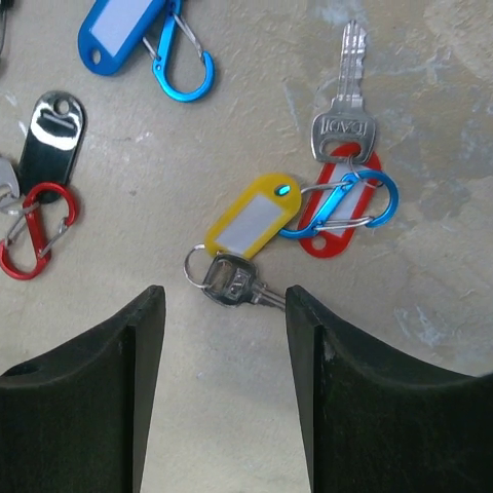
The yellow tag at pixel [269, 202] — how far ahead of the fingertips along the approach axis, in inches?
1.4 in
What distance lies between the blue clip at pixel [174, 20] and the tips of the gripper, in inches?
4.2 in
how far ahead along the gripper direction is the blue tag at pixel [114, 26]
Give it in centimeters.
8.1 cm
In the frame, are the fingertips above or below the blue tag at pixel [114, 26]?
below
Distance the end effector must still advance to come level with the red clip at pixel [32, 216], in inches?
1.6 in
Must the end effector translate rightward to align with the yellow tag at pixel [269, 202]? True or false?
true
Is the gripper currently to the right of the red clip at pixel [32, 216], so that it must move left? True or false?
true
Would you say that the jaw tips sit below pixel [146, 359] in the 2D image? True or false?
false
